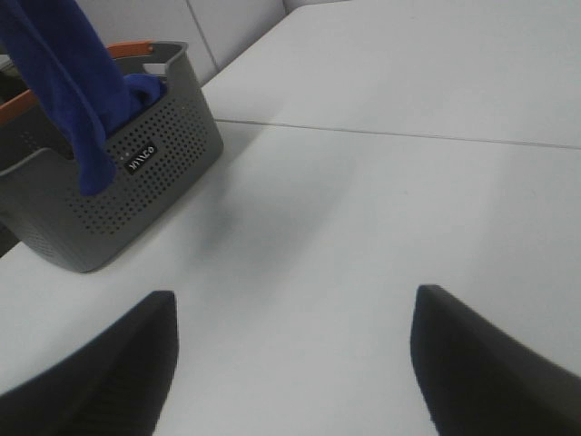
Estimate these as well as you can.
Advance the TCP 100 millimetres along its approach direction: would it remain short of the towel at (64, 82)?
yes

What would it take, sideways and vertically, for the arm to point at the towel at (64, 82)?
left: 196 millimetres / up: 26 millimetres

